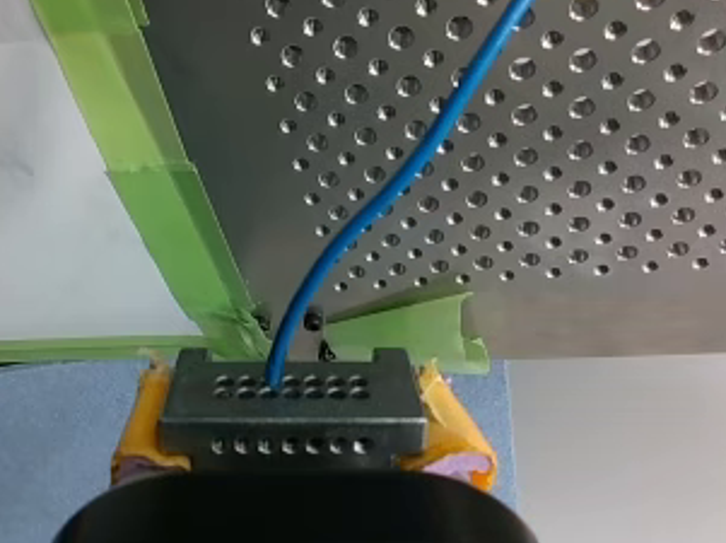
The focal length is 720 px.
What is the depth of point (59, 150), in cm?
33.2
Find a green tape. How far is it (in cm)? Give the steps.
Pixel: (418, 327)
Opposite edges: (326, 334), (461, 334)
Size in the image = 461 - 326 = 135 px
True size ~ 7.3 cm
Distance from the camera = focal length * true size / size in the image = 720 * 7.3 / 135 = 38.9 cm
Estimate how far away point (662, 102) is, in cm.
26.5
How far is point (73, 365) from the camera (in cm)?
48.7
